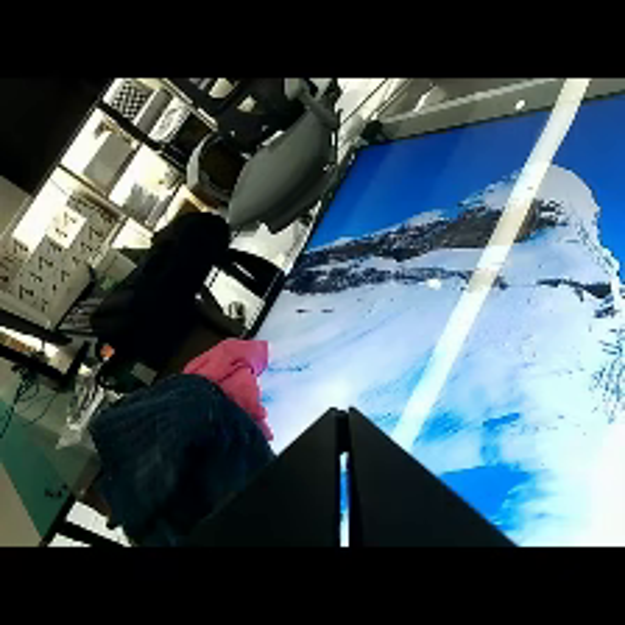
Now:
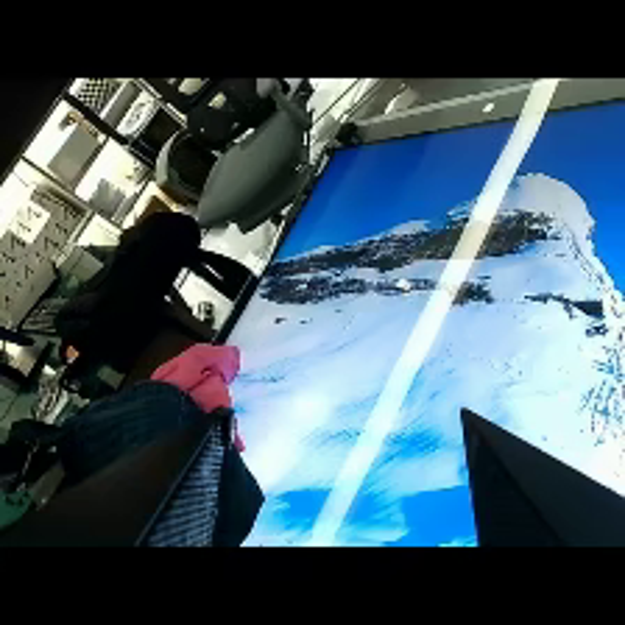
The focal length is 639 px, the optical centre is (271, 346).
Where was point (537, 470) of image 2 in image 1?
on the gripper
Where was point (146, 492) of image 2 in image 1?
on the gripper
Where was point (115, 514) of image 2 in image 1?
on the gripper
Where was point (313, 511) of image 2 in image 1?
hidden
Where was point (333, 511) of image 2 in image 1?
hidden
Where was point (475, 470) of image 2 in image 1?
on the gripper
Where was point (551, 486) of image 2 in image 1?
on the gripper
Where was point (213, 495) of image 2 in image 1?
on the gripper
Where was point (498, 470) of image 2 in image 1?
on the gripper
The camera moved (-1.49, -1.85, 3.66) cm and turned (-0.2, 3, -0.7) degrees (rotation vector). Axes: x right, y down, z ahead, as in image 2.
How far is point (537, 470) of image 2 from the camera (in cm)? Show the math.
Match in image 1: it moves with the camera, so can't triangulate
Depth ≈ 12.5 cm
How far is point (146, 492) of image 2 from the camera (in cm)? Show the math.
Match in image 1: it moves with the camera, so can't triangulate
Depth ≈ 11.5 cm
